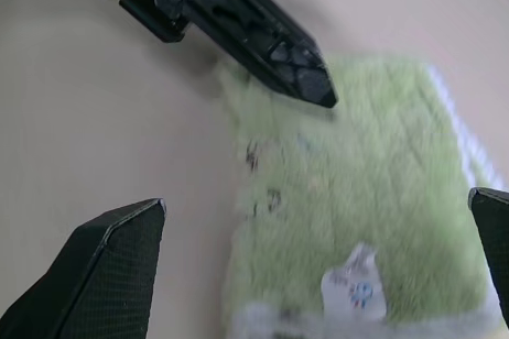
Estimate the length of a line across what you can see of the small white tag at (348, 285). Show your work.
Actual size ≈ 2.3 cm
Opposite edges: (320, 290), (380, 281)
Size in the image = √((380 − 320)² + (290 − 281)²) = 61 px
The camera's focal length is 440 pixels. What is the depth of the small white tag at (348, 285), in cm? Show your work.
Distance = focal length × actual size ÷ size in the image = 440 × 2.3 ÷ 61 = 16.6 cm
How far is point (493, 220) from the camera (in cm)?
9.5
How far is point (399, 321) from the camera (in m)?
0.155
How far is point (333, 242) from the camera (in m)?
0.166
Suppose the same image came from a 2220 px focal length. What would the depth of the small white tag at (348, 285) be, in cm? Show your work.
Distance = focal length × actual size ÷ size in the image = 2220 × 2.3 ÷ 61 = 83.7 cm
